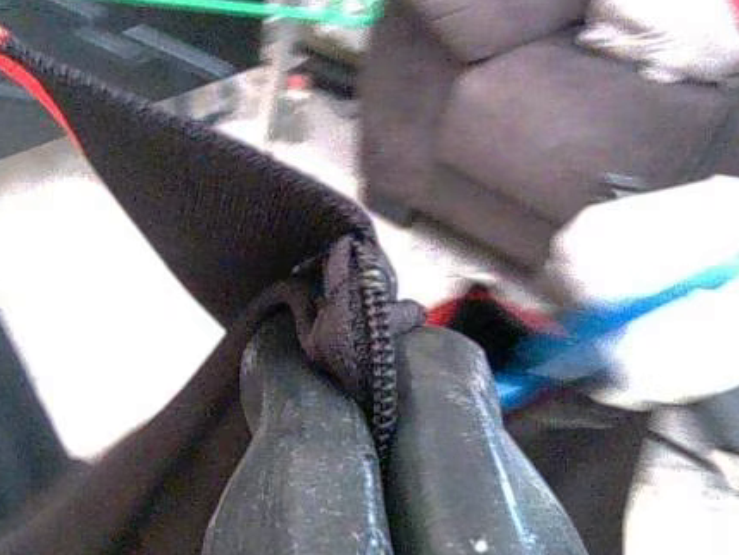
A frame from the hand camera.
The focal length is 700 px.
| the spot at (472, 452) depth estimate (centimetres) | 6.1 |
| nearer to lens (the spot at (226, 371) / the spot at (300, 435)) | spot at (300, 435) |
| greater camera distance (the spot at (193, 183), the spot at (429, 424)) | spot at (193, 183) |
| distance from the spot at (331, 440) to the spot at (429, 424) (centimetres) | 1.0 |
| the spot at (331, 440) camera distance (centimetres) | 6.0 |
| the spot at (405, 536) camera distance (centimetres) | 5.7 |
